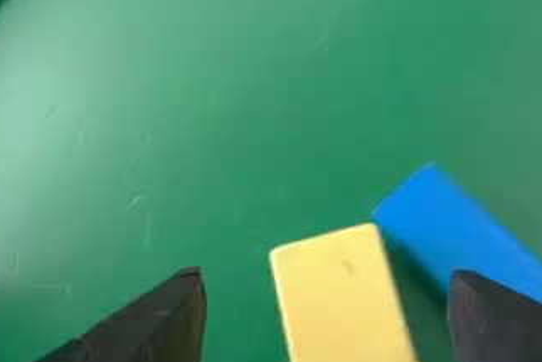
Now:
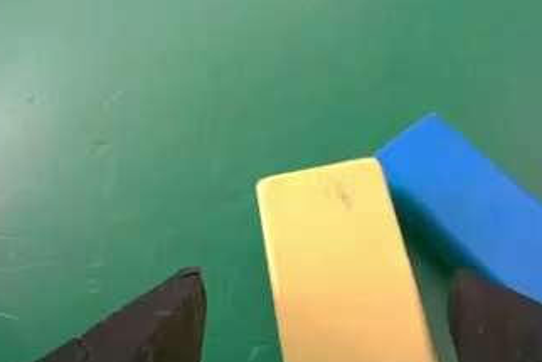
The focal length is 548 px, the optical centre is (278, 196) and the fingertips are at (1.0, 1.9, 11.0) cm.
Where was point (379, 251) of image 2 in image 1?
[378, 313]
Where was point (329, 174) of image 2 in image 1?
[331, 241]
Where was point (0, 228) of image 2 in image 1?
[57, 276]
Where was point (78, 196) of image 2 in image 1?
[121, 246]
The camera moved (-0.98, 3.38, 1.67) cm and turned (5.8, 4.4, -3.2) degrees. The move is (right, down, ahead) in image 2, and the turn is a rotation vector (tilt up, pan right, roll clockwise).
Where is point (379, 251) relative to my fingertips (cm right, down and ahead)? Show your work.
In image 1: (378, 313)
Lens distortion: small
Corrected for the turn = (378, 313) rotated by (-5.8, -4.4, 3.2) degrees = (329, 375)
Disparity in y = 375 - 251 = 124 px
Pixels from centre = 375 - 196 = 179 px
Depth = (focal length * move down - pixels from centre * move ahead) / disparity = (548 * 3.38 - 179 * 1.67) / 124 = (1852.24 - 298.93) / 124 = 1553.31 / 124 = 12.5 cm
Right of the camera = (x - centre x) * depth / focal length = (379 - 278) * 12.5 / 548 = 2.3 cm
Down from the camera = (y - centre y) * depth / focal length = (251 - 196) * 12.5 / 548 = 1.3 cm
Offset = (right, down, depth) - fingertips = (2.3, 1.3, 12.5) - (1.0, 1.9, 11.0) = (1.3, -0.6, 1.5) cm
Between the fingers? no
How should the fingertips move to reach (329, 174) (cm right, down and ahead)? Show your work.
In image 1: (331, 241)
Lens distortion: small
Corrected for the turn = (331, 241) rotated by (-5.8, -4.4, 3.2) degrees = (285, 299)
Disparity in y = 299 - 174 = 125 px
Pixels from centre = 299 - 196 = 103 px
Depth = (focal length * move down - pixels from centre * move ahead) / disparity = (548 * 3.38 - 103 * 1.67) / 125 = (1852.24 - 172.01) / 125 = 1680.23 / 125 = 13.4 cm
Right of the camera = (x - centre x) * depth / focal length = (329 - 278) * 13.4 / 548 = 1.2 cm
Down from the camera = (y - centre y) * depth / focal length = (174 - 196) * 13.4 / 548 = -0.5 cm
Offset = (right, down, depth) - fingertips = (1.2, -0.5, 13.4) - (1.0, 1.9, 11.0) = (0.2, -2.4, 2.4) cm
Between the fingers? no
